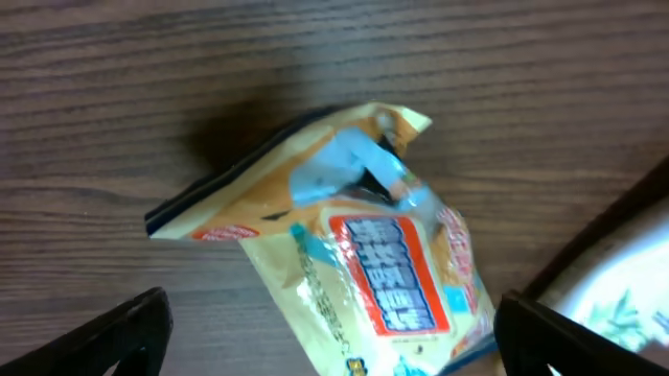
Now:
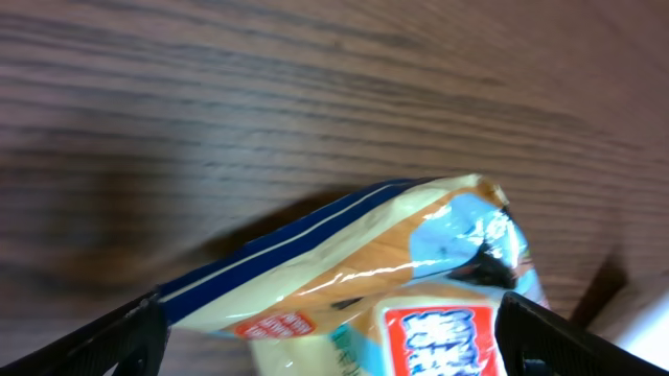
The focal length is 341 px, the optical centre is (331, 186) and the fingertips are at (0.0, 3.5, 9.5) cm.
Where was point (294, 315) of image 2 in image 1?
[234, 226]
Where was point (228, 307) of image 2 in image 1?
[177, 226]
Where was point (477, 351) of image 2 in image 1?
[407, 248]
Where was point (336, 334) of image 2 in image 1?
[296, 232]
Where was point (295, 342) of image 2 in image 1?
[264, 238]
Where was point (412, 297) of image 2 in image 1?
[341, 207]
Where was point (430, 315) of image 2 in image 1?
[364, 221]
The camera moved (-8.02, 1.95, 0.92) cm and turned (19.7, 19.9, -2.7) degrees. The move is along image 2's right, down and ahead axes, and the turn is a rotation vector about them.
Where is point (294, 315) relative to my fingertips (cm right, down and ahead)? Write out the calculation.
In image 1: (234, 226)
Lens distortion: small
Corrected for the turn = (234, 226) rotated by (-19.7, -19.9, 2.7) degrees = (55, 369)
Disparity in x = 55 - 294 = -239 px
Pixels from centre = 55 - 331 = -276 px
Depth = (focal length * move right - pixels from centre * move ahead) / disparity = (341 * (-8.02) - (-276) * 0.92) / (-239) = (-2734.82 - (-253.92)) / (-239) = -2480.9 / (-239) = 10.4 cm
Right of the camera = (x - centre x) * depth / focal length = (294 - 331) * 10.4 / 341 = -1.1 cm
Down from the camera = (y - centre y) * depth / focal length = (315 - 186) * 10.4 / 341 = 3.9 cm
Offset = (right, down, depth) - fingertips = (-1.1, 3.9, 10.4) - (0.0, 3.5, 9.5) = (-1.1, 0.4, 0.9) cm
Between the fingers? maybe
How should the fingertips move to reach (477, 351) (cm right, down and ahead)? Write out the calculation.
In image 1: (407, 248)
Lens distortion: small
Corrected for the turn = (407, 248) rotated by (-19.7, -19.9, 2.7) degrees = (282, 383)
Disparity in x = 282 - 477 = -195 px
Pixels from centre = 282 - 331 = -49 px
Depth = (focal length * move right - pixels from centre * move ahead) / disparity = (341 * (-8.02) - (-49) * 0.92) / (-195) = (-2734.82 - (-45.08)) / (-195) = -2689.74 / (-195) = 13.8 cm
Right of the camera = (x - centre x) * depth / focal length = (477 - 331) * 13.8 / 341 = 5.9 cm
Down from the camera = (y - centre y) * depth / focal length = (351 - 186) * 13.8 / 341 = 6.7 cm
Offset = (right, down, depth) - fingertips = (5.9, 6.7, 13.8) - (0.0, 3.5, 9.5) = (5.9, 3.2, 4.3) cm
Between the fingers? no
